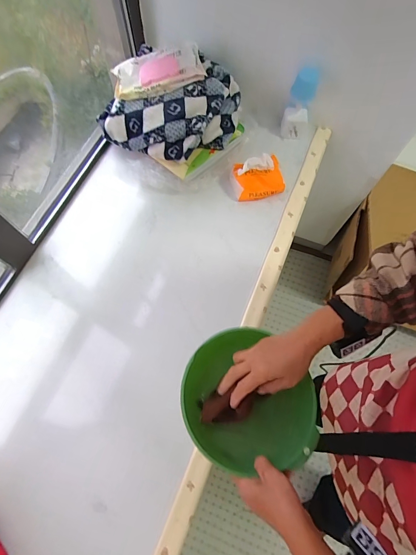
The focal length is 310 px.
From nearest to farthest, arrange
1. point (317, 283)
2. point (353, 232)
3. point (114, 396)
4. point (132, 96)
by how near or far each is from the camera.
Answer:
point (114, 396)
point (132, 96)
point (353, 232)
point (317, 283)

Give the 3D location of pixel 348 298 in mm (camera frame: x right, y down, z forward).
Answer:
(175, 26, 382)

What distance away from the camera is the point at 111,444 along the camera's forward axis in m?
0.56

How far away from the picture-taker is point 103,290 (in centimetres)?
65.9

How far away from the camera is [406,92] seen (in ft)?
2.20

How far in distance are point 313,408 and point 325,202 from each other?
2.438 ft

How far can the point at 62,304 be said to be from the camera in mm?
643

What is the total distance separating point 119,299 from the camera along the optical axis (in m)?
0.65

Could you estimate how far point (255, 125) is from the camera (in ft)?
2.58

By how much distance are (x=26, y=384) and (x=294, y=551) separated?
51.0 centimetres

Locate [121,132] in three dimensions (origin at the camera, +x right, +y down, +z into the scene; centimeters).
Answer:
(-18.9, -31.9, 67.3)

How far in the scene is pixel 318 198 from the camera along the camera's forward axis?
100.1 cm

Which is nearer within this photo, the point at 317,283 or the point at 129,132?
the point at 129,132

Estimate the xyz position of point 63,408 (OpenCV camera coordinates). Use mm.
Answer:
(-268, 243, 569)

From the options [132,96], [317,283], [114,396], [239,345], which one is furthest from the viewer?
[317,283]

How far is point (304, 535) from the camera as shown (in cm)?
33.5

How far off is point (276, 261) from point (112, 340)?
1.264 feet

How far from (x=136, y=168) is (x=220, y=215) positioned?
0.711ft

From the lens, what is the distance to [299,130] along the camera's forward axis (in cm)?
76.4

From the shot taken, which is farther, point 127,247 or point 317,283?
point 317,283

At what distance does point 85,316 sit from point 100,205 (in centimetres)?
25.0

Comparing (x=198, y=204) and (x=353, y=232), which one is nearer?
(x=198, y=204)

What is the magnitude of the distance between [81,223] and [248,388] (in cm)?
51.1
